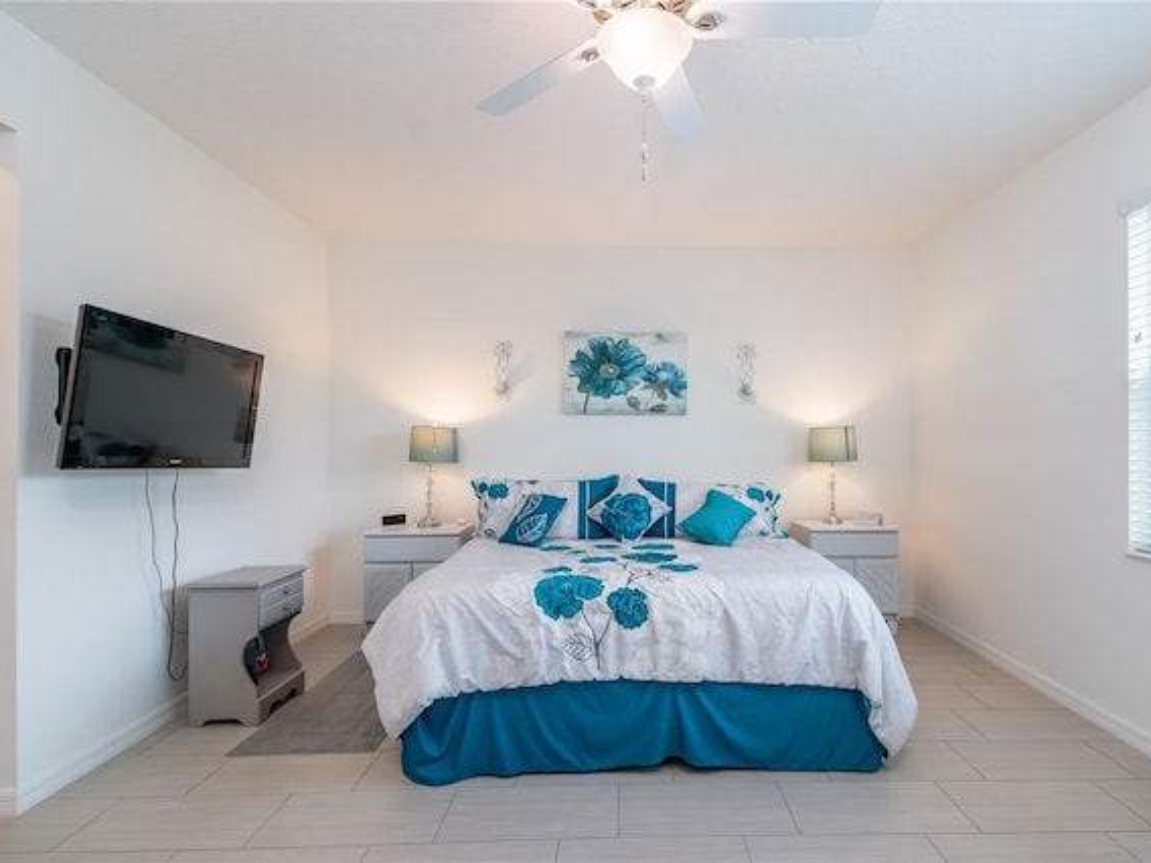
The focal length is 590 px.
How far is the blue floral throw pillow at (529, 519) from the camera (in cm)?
344.2
